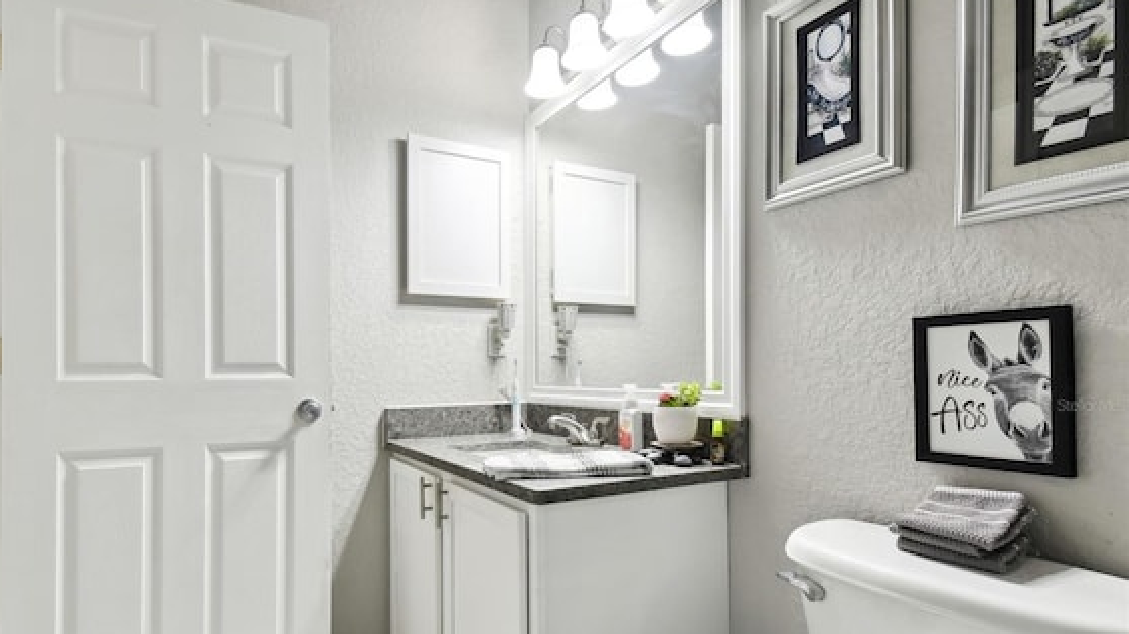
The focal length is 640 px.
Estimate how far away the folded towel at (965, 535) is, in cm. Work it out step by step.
Opposite edges: (893, 524), (1031, 523)
Real span ≈ 19.5 cm
Apparent span = √((1031 - 893)² + (524 - 523)²) = 138 px
Depth = focal length × real span / apparent span = 640 × 19.5 / 138 = 90.4 cm
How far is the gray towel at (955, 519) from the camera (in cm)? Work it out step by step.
Opposite edges: (899, 516), (1021, 527)
Real span ≈ 17.8 cm
Apparent span = √((1021 - 899)² + (527 - 516)²) = 122 px
Depth = focal length × real span / apparent span = 640 × 17.8 / 122 = 93.4 cm
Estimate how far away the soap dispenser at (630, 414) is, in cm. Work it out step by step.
Opposite edges: (629, 384), (631, 450)
Real span ≈ 17.3 cm
Apparent span = √((631 - 629)² + (450 - 384)²) = 66 px
Depth = focal length × real span / apparent span = 640 × 17.3 / 66 = 167.8 cm
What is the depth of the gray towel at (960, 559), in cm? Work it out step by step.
Opposite edges: (897, 547), (1027, 548)
Real span ≈ 18.0 cm
Apparent span = √((1027 - 897)² + (548 - 547)²) = 130 px
Depth = focal length × real span / apparent span = 640 × 18.0 / 130 = 88.6 cm
